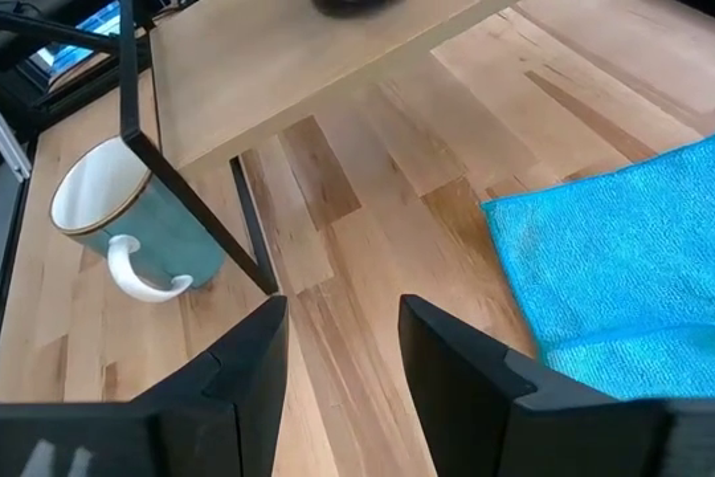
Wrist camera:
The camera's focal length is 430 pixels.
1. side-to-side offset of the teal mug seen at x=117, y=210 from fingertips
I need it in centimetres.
left: 14.1
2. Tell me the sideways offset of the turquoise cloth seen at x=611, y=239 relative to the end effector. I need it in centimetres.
right: 17.9
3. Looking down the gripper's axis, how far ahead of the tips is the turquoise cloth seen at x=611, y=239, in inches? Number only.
6.1
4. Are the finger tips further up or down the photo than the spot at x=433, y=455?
up
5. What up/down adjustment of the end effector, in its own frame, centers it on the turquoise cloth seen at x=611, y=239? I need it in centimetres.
down: 3.8
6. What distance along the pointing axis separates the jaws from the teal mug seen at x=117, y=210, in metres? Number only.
0.183
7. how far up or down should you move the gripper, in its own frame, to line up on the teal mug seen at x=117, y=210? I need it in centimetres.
down: 2.7
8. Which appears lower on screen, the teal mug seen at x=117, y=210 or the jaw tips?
the jaw tips
